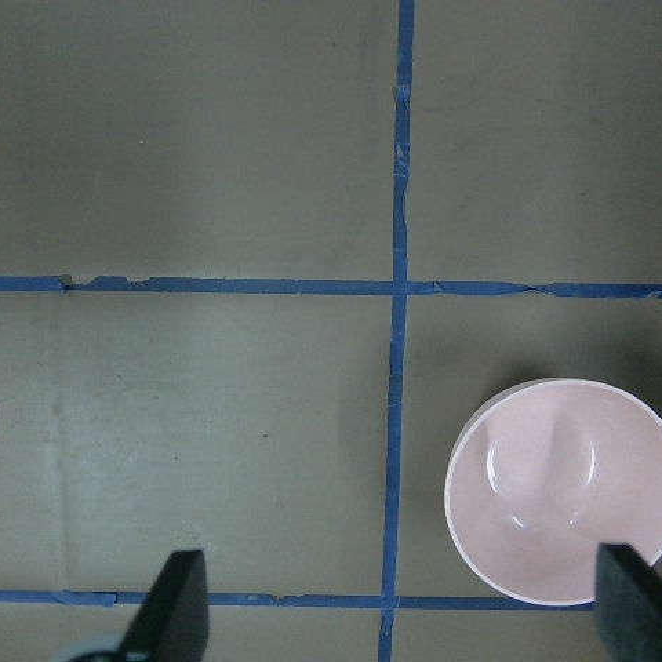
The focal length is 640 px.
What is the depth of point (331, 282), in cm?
44.2
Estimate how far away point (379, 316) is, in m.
0.446
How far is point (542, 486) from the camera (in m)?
0.463
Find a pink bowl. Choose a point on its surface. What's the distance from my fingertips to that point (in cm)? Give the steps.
Where the fingertips would meet: at (397, 566), depth ≈ 16.0 cm
Pink bowl: at (564, 465), depth ≈ 46.0 cm
Forward = object depth − fingertip depth = 46.0 − 16.0 = 30.0 cm
Right of the fingertips ≈ 14.1 cm
Down from the fingertips ≈ 4.0 cm
Total distance = √(forward² + right² + down²) = √(30.0² + 14.1² + 4.0²) = 33.4 cm
